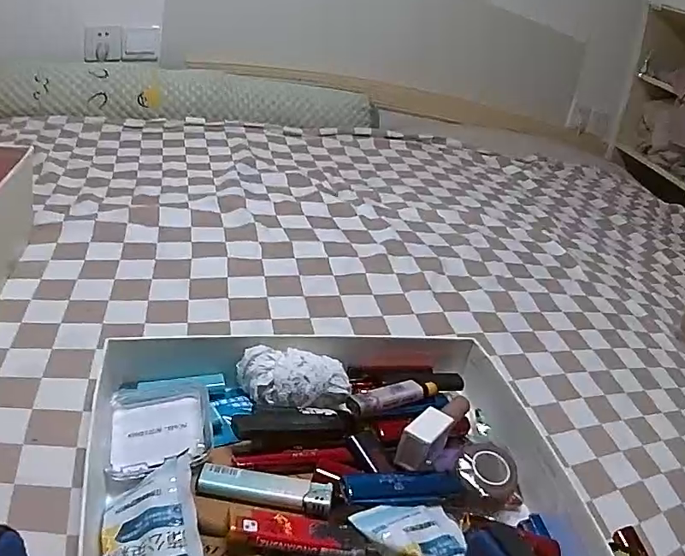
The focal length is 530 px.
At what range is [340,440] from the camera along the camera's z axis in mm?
352

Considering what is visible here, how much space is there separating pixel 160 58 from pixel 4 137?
42.6cm

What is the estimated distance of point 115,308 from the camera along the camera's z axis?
0.466m

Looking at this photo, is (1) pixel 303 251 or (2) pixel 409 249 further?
(2) pixel 409 249

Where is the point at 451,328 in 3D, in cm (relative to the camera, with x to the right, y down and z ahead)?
(11.8, 5.0, 55.5)

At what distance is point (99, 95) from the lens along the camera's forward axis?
0.960 m

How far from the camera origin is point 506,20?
50.77 inches

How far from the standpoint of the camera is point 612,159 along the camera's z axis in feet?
5.260

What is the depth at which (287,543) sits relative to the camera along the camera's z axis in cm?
24.7

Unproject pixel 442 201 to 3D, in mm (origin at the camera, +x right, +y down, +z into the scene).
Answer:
(173, -134, 888)

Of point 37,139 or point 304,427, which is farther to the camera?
point 37,139

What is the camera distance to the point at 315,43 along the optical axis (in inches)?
46.80

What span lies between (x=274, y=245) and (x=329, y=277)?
8.4 centimetres

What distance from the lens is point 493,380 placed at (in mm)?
426

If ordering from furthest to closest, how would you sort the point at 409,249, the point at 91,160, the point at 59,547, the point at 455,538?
the point at 91,160 → the point at 409,249 → the point at 455,538 → the point at 59,547

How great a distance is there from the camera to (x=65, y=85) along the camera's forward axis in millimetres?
934

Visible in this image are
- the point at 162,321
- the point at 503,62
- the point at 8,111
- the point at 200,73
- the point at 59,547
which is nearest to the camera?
the point at 59,547

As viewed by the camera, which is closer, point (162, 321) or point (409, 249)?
point (162, 321)

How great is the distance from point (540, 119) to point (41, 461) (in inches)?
61.76

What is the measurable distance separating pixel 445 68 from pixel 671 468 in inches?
45.25

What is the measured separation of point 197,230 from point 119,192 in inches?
6.37

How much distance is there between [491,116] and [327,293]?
1100mm

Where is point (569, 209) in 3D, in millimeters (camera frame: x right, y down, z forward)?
(481, -160, 1040)
